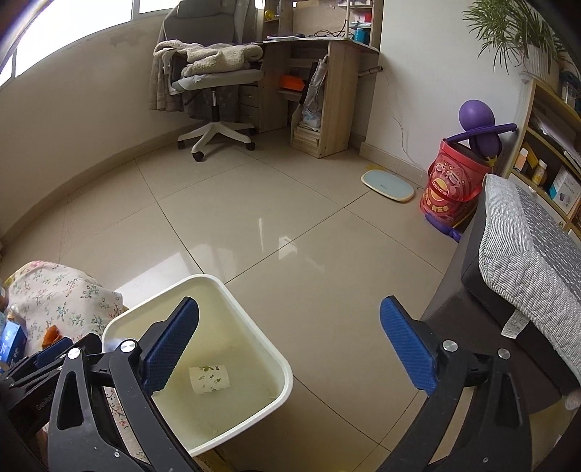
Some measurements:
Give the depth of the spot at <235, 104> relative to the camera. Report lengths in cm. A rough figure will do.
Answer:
144 cm
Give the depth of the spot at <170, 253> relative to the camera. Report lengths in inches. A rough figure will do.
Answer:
27 in
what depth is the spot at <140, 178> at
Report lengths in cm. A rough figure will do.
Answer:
105 cm
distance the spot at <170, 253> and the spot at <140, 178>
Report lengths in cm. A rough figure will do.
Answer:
70 cm
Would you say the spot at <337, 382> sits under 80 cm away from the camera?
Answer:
yep
